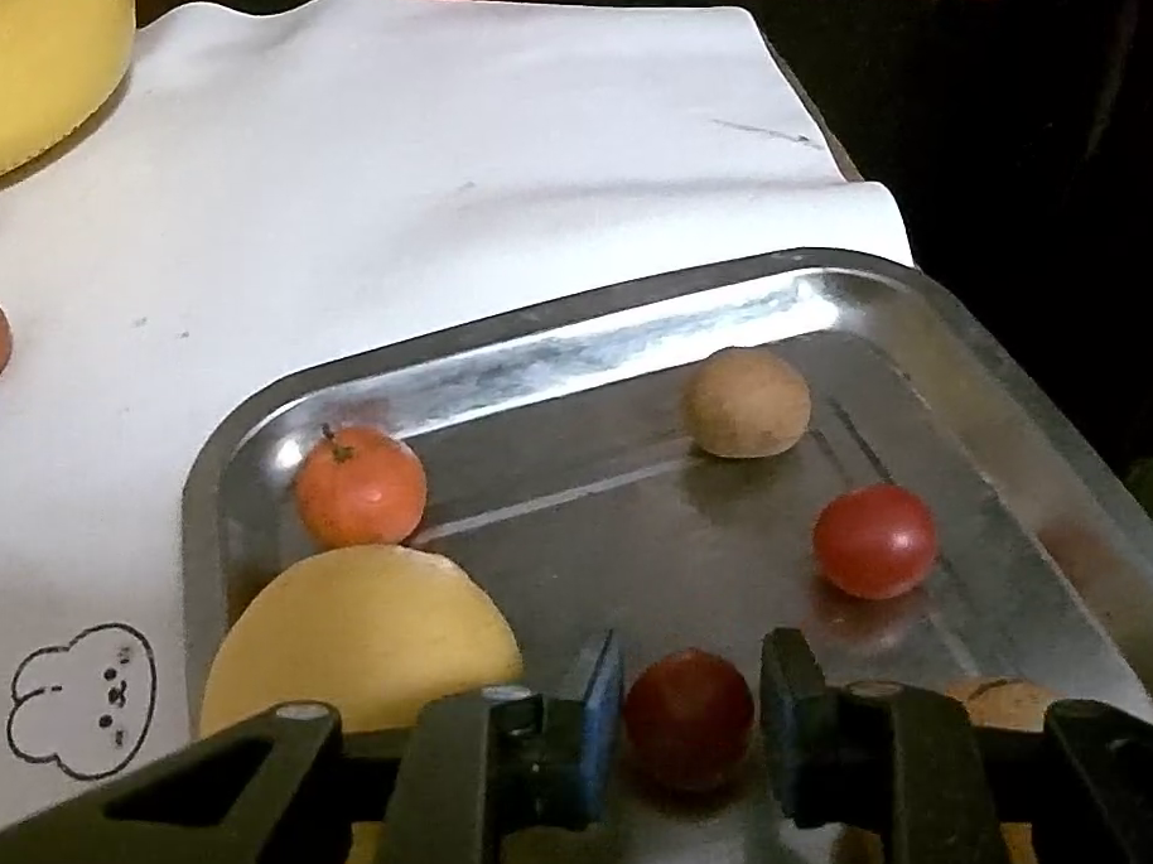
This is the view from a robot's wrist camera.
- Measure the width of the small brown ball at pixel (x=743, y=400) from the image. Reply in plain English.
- I'd estimate 1.2 inches.
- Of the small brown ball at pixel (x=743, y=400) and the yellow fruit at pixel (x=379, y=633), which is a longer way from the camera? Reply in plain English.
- The small brown ball is further away.
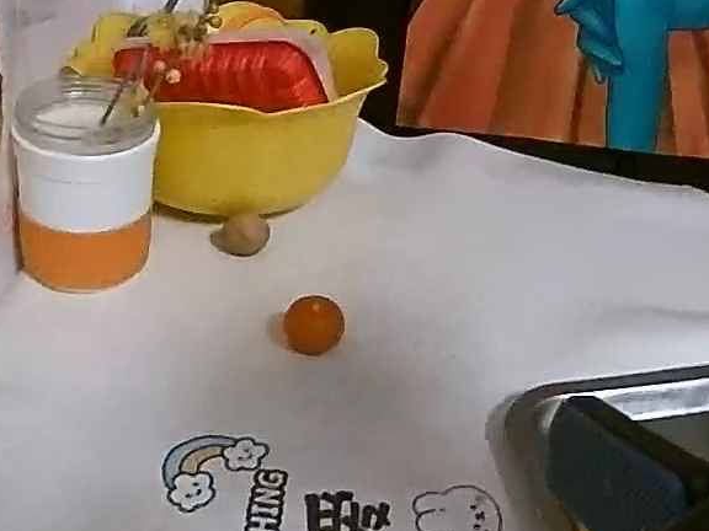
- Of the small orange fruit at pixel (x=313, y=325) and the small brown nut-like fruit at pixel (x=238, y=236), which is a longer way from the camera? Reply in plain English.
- The small brown nut-like fruit is further away.
